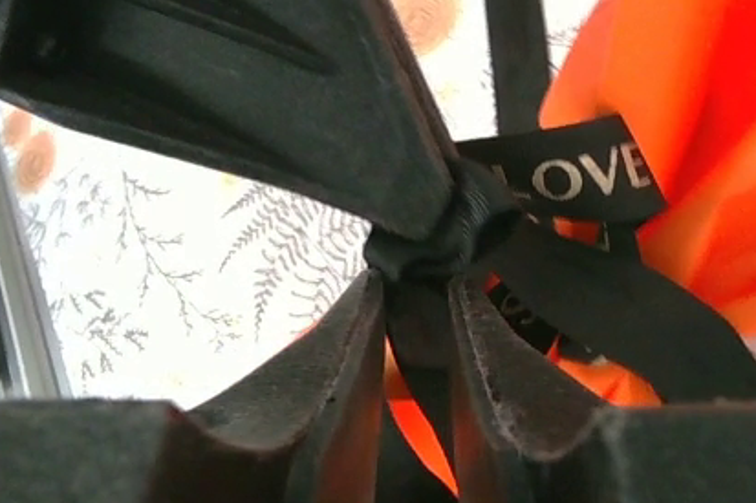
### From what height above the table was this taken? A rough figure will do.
about 251 mm

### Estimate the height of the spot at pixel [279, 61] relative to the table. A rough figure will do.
about 166 mm

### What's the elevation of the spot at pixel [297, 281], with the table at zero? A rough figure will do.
about 0 mm

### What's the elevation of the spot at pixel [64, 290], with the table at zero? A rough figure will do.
about 0 mm

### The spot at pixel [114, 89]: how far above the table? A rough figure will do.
about 176 mm

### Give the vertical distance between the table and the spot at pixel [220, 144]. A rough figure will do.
about 164 mm

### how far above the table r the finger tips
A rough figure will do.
about 121 mm

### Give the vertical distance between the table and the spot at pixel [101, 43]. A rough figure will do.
about 181 mm

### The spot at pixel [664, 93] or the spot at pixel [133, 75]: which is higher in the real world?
the spot at pixel [133, 75]

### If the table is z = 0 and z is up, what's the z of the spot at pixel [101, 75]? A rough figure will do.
about 178 mm

